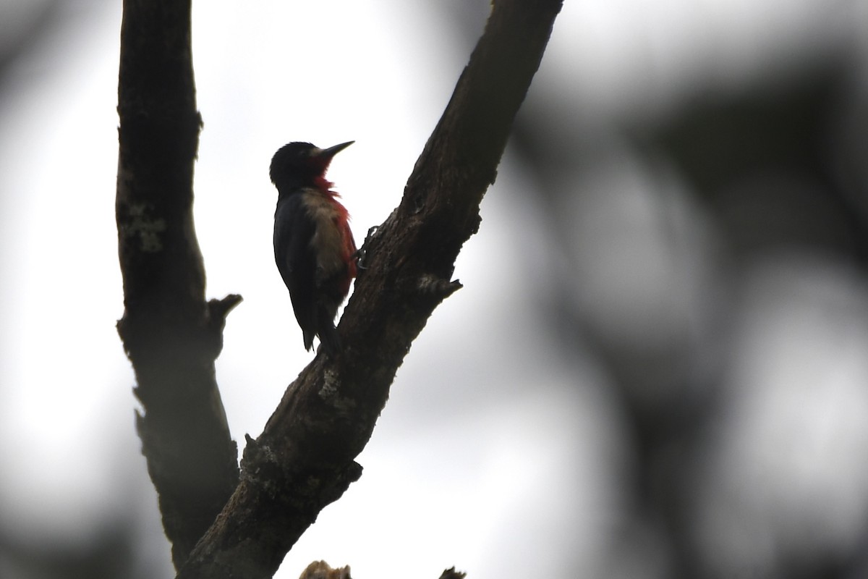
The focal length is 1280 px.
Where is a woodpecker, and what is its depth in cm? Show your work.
Location: (312, 239)
Endpoints: (301, 142), (327, 352)
Size in the image = √((327 - 301)² + (352 - 142)²) = 212 px
Physical size ≈ 18.5 cm
Distance from the camera = focal length × physical size / size in the image = 1280 × 18.5 / 212 = 111.7 cm
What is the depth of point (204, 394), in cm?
88.6
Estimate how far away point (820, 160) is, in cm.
53.0
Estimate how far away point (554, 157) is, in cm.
56.4
